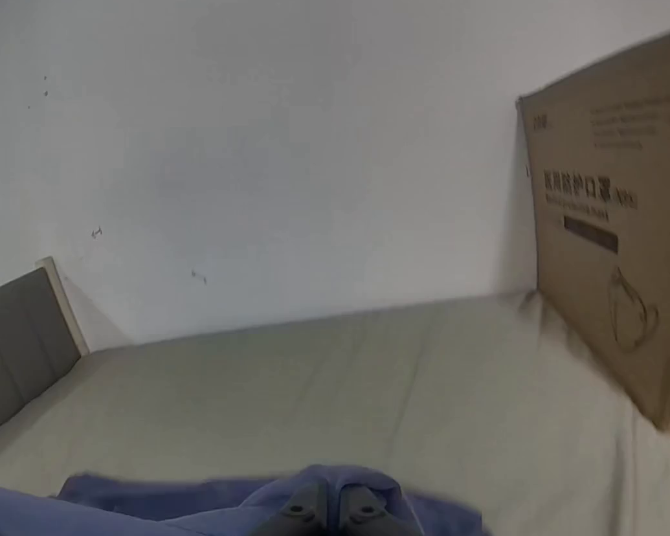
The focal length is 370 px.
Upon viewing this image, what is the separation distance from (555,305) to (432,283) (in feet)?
1.062

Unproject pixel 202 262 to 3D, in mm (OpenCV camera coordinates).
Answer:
(-380, -24, 1019)

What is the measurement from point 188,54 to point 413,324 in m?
0.923

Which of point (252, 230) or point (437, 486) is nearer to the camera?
point (437, 486)

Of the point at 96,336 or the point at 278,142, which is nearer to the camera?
the point at 278,142

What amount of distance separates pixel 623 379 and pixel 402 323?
19.45 inches

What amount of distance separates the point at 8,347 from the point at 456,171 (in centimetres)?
136.9

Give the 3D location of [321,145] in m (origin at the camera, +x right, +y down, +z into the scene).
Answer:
(-0.033, -0.309, 0.899)

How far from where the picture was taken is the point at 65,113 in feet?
3.102

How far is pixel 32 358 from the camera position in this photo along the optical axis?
35.28 inches

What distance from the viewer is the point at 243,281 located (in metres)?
1.018

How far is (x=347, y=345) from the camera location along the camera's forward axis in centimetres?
77.8

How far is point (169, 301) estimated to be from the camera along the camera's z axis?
1067mm

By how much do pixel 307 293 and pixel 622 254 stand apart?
0.757m

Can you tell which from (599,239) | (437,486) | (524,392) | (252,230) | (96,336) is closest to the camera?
(437,486)

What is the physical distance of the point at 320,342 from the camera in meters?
0.823

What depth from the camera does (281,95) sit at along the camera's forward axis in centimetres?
87.6

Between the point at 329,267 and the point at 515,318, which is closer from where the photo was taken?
the point at 515,318

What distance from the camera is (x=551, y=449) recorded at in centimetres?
36.5

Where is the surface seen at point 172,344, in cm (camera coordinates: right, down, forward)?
(-48.9, 21.5, 101.8)

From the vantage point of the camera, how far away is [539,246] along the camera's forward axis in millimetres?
853

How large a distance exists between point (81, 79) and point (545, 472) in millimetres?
1466

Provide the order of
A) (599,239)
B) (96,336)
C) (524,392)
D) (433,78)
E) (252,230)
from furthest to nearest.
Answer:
1. (96,336)
2. (252,230)
3. (433,78)
4. (599,239)
5. (524,392)
